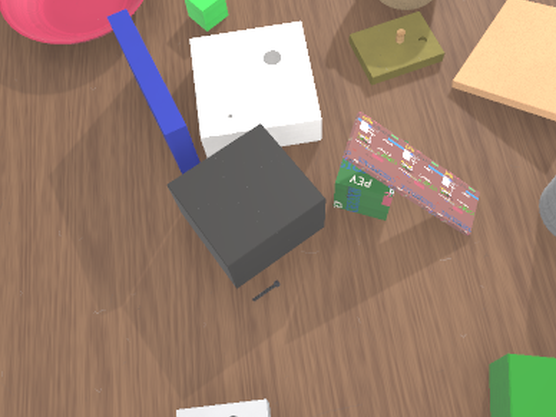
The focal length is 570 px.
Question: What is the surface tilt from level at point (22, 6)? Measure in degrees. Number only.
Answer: 37

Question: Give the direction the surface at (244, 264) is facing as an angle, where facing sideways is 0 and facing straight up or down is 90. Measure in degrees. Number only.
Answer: 1

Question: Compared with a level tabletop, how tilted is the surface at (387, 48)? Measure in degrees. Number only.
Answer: 1

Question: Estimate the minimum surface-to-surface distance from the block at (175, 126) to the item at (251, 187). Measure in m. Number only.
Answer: 0.023

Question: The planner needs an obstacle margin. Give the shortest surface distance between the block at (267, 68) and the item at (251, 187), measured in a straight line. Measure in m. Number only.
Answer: 0.010

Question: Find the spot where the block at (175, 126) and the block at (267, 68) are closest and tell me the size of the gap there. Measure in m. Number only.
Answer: 0.010

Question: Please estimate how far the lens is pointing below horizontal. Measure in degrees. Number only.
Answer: 65

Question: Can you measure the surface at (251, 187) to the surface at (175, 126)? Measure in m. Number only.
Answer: 0.086

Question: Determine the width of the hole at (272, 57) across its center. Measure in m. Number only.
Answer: 0.019

